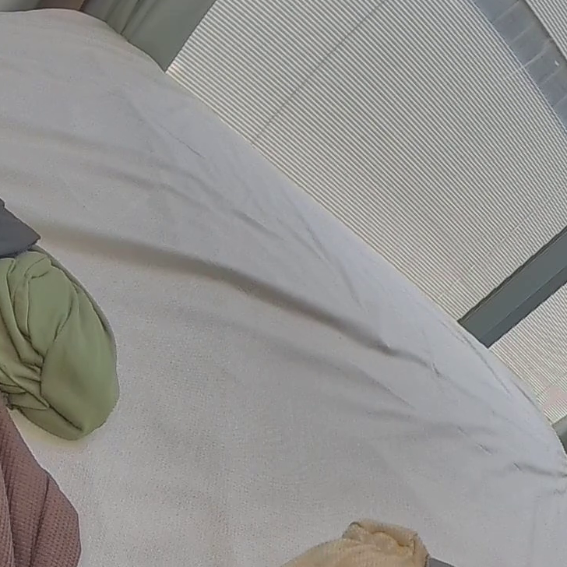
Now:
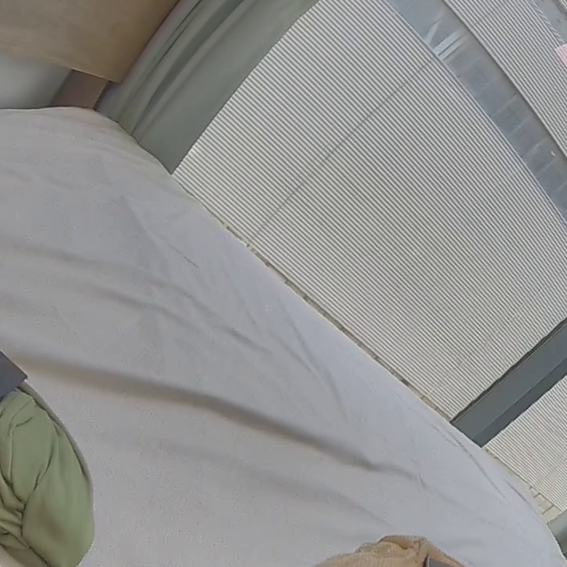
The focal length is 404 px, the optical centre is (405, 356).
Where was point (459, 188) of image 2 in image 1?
[463, 87]
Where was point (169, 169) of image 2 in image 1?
[162, 66]
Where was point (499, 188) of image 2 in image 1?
[504, 89]
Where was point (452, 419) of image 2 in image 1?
[456, 320]
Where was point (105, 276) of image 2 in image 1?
[109, 157]
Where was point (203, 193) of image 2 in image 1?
[198, 93]
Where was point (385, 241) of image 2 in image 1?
[386, 141]
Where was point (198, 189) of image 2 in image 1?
[193, 89]
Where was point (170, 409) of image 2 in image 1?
[186, 281]
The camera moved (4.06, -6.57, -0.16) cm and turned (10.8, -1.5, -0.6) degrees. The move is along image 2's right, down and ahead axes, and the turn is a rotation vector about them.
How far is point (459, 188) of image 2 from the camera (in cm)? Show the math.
In image 1: (463, 87)
Lens distortion: too large to triangulate
Depth ≈ 120.3 cm
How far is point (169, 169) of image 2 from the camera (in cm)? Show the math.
In image 1: (162, 66)
Lens distortion: too large to triangulate
Depth ≈ 91.3 cm
